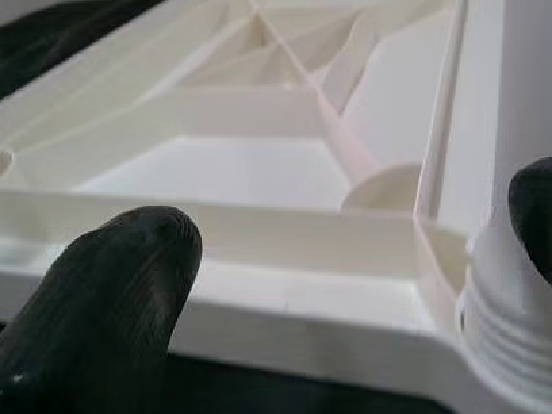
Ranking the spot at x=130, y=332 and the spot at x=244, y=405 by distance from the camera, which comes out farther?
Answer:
When the spot at x=130, y=332 and the spot at x=244, y=405 are compared by camera distance, the farther is the spot at x=244, y=405.
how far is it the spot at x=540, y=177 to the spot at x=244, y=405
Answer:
The spot at x=540, y=177 and the spot at x=244, y=405 are 114 mm apart.
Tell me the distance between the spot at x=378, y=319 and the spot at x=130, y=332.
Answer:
The actual distance between the spot at x=378, y=319 and the spot at x=130, y=332 is close to 94 mm.
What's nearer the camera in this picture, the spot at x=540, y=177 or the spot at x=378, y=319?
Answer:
Checking the spot at x=540, y=177 against the spot at x=378, y=319, the one with less depth is the spot at x=540, y=177.
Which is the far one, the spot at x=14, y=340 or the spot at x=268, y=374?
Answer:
When the spot at x=14, y=340 and the spot at x=268, y=374 are compared by camera distance, the farther is the spot at x=268, y=374.
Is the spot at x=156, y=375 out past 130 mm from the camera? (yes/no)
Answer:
No.
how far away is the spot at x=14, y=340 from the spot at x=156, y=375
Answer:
As the crow flies, the spot at x=156, y=375 to the spot at x=14, y=340 is 23 mm.
